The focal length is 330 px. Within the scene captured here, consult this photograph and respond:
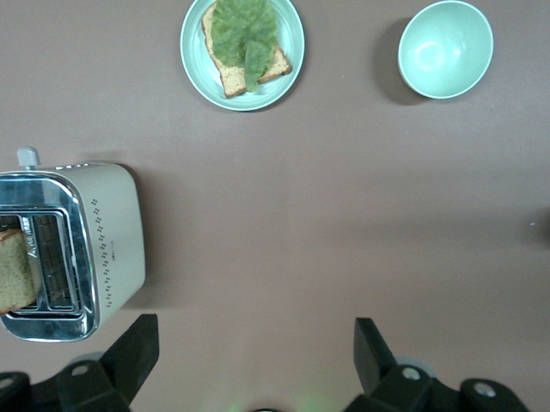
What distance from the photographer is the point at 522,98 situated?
543mm

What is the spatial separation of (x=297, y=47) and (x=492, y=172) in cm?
39.3

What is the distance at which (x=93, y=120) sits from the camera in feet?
1.93

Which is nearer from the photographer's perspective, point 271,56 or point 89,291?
point 89,291

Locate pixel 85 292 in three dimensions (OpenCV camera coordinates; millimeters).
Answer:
(-272, 117, 468)

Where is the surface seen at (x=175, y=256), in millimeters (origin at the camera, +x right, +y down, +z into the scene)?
(-194, 89, 634)

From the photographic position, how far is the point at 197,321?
66.2 centimetres

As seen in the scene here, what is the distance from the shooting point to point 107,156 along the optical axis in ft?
1.97

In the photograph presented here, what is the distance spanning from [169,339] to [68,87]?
1.669 ft

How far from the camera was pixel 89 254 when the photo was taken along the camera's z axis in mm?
456

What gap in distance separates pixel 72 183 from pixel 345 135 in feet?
1.39

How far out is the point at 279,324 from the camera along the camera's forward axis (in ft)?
2.14

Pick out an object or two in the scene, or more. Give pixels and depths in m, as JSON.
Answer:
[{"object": "leaf-topped toast", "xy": [242, 51], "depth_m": 0.521}, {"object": "toaster", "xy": [70, 249], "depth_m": 0.455}, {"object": "pale green bowl", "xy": [446, 48], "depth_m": 0.519}]

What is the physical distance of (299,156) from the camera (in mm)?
582

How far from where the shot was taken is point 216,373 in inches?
26.96

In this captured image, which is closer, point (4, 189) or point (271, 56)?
point (4, 189)

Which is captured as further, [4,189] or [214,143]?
[214,143]

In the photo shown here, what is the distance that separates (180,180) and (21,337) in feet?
1.10
